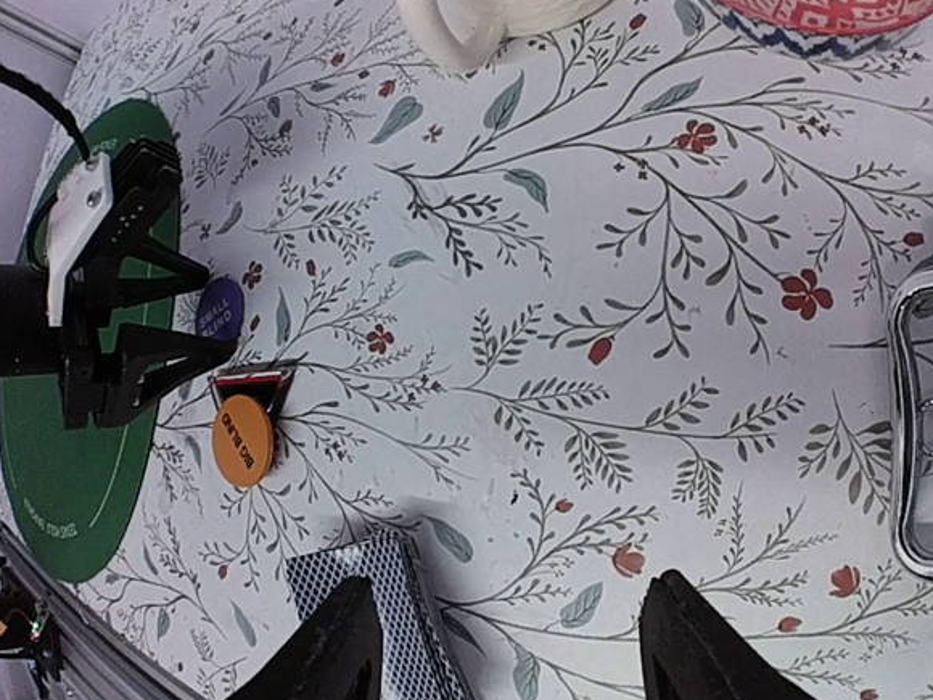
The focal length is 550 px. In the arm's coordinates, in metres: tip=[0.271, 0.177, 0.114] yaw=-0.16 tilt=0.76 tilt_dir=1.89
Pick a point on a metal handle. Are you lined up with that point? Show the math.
Metal handle: at (906, 448)
Where the gripper would land if lowered straight down: (626, 519)
Error right in the picture ≈ 0.100 m
Error up in the picture ≈ 0.018 m
Picture right, in the arm's axes = (cos(yaw), sin(yaw)) = (cos(-0.16), sin(-0.16)) = (0.987, -0.159)
Picture up, in the arm's axes = (-sin(yaw), cos(yaw)) = (0.159, 0.987)
Move = error right × picture right + error up × picture up = 0.100 × (0.987, -0.159) + 0.018 × (0.159, 0.987) = (0.102, 0.002) m
Goal = tip + move = (0.271, 0.177) + (0.102, 0.002) = (0.373, 0.179) m
Length of the move = √(0.102² + 0.002²) = 0.102 m
Lined up (within 0.02 m)? 0.102 ≥ 0.02, so no
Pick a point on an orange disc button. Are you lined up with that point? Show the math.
Orange disc button: at (245, 436)
Where the gripper would land if lowered straight down: (626, 519)
Error right in the picture ≈ -0.186 m
Error up in the picture ≈ 0.031 m
Picture right, in the arm's axes = (cos(yaw), sin(yaw)) = (cos(-0.16), sin(-0.16)) = (0.987, -0.159)
Picture up, in the arm's axes = (-sin(yaw), cos(yaw)) = (0.159, 0.987)
Move = error right × picture right + error up × picture up = -0.186 × (0.987, -0.159) + 0.031 × (0.159, 0.987) = (-0.179, 0.060) m
Goal = tip + move = (0.271, 0.177) + (-0.179, 0.060) = (0.092, 0.237) m
Length of the move = √((-0.179)² + 0.060²) = 0.189 m
Lined up (within 0.02 m)? 0.189 ≥ 0.02, so no
